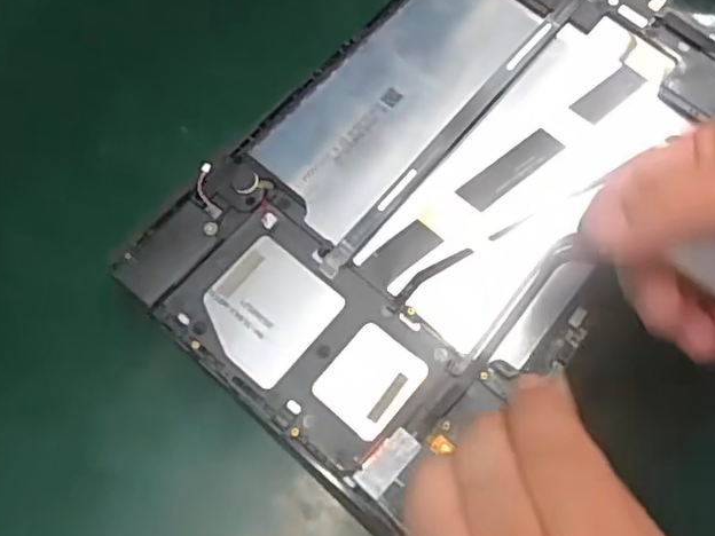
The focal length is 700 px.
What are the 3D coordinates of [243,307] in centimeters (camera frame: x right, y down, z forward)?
(-4.0, 1.3, 26.3)

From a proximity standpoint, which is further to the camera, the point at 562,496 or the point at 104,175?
the point at 104,175

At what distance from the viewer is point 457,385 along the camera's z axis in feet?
0.810

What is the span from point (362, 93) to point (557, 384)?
0.142 metres

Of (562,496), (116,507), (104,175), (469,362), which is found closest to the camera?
(562,496)

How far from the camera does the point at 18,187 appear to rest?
0.318 metres

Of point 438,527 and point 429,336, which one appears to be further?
point 429,336

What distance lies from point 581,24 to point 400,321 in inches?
6.01

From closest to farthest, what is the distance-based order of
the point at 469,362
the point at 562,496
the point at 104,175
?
1. the point at 562,496
2. the point at 469,362
3. the point at 104,175

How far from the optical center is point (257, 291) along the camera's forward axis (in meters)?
0.264

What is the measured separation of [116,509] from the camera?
280 millimetres

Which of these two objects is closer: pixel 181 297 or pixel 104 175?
pixel 181 297

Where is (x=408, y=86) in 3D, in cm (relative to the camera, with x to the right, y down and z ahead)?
(2.1, -7.5, 28.3)

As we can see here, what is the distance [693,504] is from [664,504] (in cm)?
1.1

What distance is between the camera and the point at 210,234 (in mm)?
268

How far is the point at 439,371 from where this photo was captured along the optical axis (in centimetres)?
24.9

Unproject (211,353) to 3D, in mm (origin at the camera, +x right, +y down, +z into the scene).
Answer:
(-50, 29, 257)

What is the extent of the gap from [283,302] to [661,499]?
16.3 centimetres

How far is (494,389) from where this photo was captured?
245 mm

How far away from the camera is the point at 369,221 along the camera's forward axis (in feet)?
0.859

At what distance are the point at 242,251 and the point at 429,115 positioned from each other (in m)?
0.091

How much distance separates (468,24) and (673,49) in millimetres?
91

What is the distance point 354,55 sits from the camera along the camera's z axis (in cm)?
28.6
